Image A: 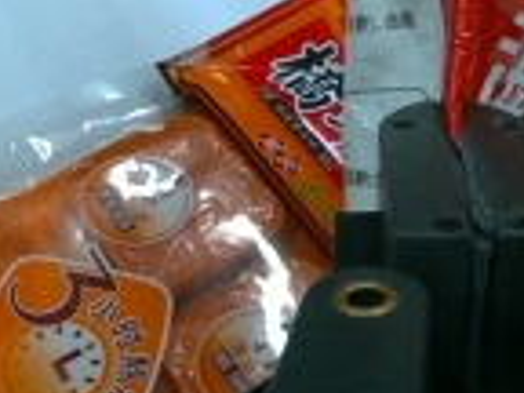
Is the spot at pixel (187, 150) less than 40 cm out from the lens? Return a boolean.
true

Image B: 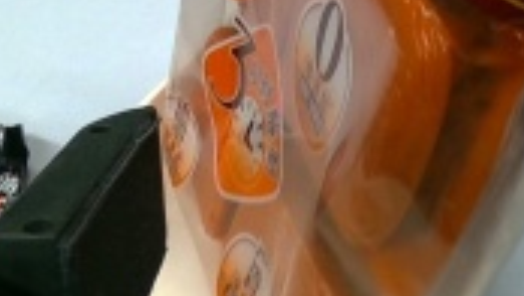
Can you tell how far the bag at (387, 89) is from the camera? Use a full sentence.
From the lens, the bag at (387, 89) is about 12.2 cm away.

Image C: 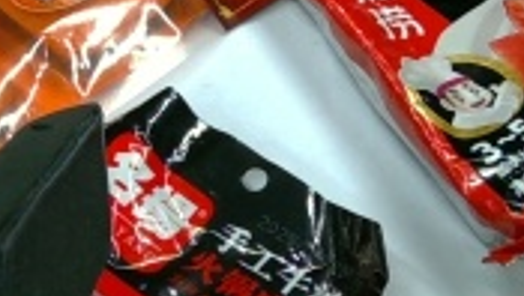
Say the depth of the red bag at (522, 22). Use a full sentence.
Measured from the camera, the red bag at (522, 22) is 22.6 cm away.

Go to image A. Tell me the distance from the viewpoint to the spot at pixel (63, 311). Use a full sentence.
The z-distance from the camera to the spot at pixel (63, 311) is 24.1 cm.

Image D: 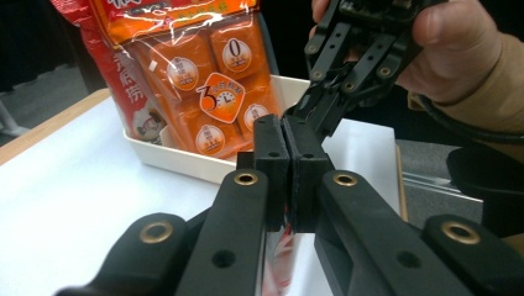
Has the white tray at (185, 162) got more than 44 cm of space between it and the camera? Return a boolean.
false

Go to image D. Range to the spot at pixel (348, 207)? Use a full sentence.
In camera coordinates, the spot at pixel (348, 207) has a depth of 6.6 cm.

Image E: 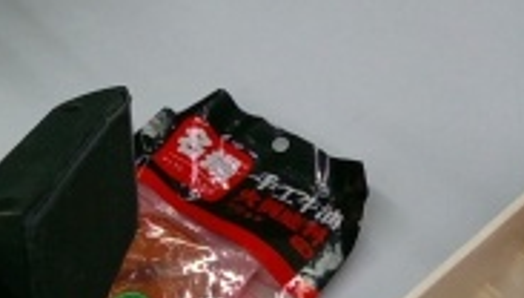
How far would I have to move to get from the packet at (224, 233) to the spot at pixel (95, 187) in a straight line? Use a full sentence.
The packet at (224, 233) and the spot at pixel (95, 187) are 18.2 cm apart.

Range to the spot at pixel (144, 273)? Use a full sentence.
In camera coordinates, the spot at pixel (144, 273) has a depth of 24.6 cm.

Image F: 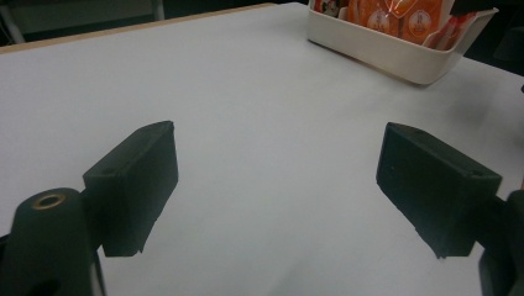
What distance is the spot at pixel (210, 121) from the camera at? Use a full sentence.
Along the camera's viewing axis, the spot at pixel (210, 121) is 26.3 cm out.

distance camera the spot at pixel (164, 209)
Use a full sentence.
In this image, the depth of the spot at pixel (164, 209) is roughly 18.4 cm.

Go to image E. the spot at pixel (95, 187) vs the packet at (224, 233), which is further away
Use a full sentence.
Between the spot at pixel (95, 187) and the packet at (224, 233), the greater distance from the camera belongs to the packet at (224, 233).

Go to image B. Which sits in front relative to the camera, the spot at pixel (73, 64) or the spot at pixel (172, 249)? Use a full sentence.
Of the spot at pixel (73, 64) and the spot at pixel (172, 249), the one in front from the camera's view is the spot at pixel (172, 249).

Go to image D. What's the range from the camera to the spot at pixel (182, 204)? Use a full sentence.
The camera is separated from the spot at pixel (182, 204) by 31.1 cm.

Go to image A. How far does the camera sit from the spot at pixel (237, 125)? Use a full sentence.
The camera depth at the spot at pixel (237, 125) is 29.5 cm.

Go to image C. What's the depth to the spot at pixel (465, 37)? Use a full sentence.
From where the picture was taken, the spot at pixel (465, 37) is about 22.7 cm away.

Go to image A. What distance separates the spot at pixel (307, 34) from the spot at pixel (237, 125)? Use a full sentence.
The Euclidean distance from the spot at pixel (307, 34) to the spot at pixel (237, 125) measures 5.8 cm.

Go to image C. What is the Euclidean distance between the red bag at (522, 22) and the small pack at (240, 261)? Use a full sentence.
A string stretched from the red bag at (522, 22) to the small pack at (240, 261) would measure 12.9 cm.

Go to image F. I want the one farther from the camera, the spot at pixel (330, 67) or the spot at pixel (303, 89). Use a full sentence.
When the spot at pixel (330, 67) and the spot at pixel (303, 89) are compared by camera distance, the farther is the spot at pixel (330, 67).

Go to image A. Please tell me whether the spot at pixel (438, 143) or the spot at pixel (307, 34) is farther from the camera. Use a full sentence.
Seen from the camera, of the spot at pixel (438, 143) and the spot at pixel (307, 34) the further one is the spot at pixel (307, 34).

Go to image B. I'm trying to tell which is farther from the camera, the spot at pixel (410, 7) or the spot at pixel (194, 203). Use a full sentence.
Of the spot at pixel (410, 7) and the spot at pixel (194, 203), the one sitting further away is the spot at pixel (194, 203).

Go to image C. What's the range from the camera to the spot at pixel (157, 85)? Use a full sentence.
The camera sees the spot at pixel (157, 85) at a depth of 25.2 cm.

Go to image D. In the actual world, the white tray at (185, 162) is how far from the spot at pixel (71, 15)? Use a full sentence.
Going straight from the white tray at (185, 162) to the spot at pixel (71, 15) covers 17.4 cm.

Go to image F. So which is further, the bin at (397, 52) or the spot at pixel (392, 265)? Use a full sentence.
Depth comparison of the bin at (397, 52) and the spot at pixel (392, 265): the farther is the bin at (397, 52).

